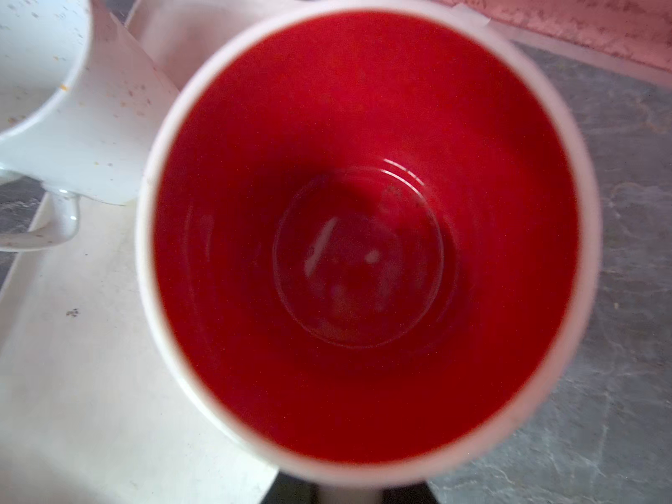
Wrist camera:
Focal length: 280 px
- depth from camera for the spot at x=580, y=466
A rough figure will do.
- 16 cm
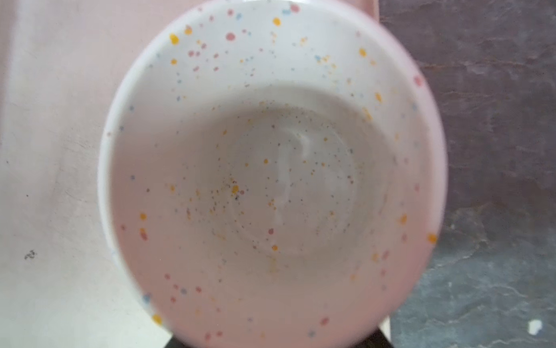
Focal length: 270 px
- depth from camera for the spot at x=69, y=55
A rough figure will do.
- 19 cm
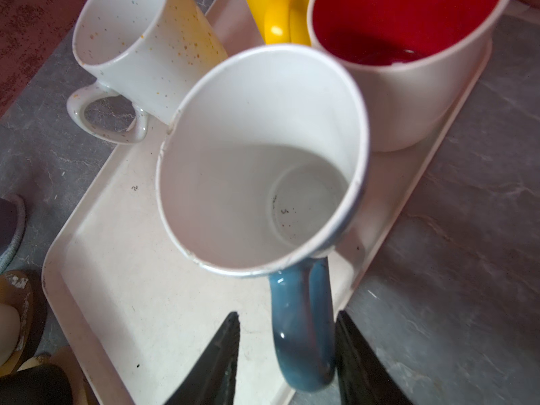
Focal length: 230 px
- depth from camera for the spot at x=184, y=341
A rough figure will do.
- 19 cm
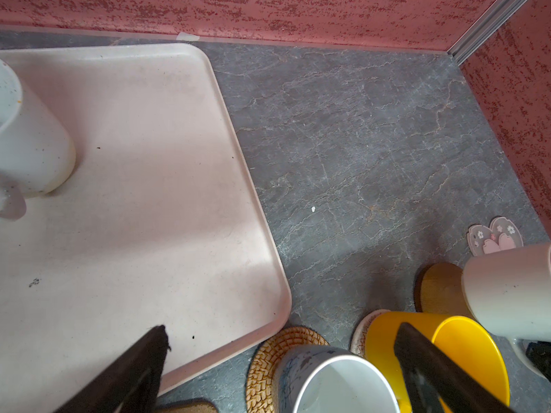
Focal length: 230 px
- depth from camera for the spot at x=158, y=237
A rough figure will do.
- 26 cm
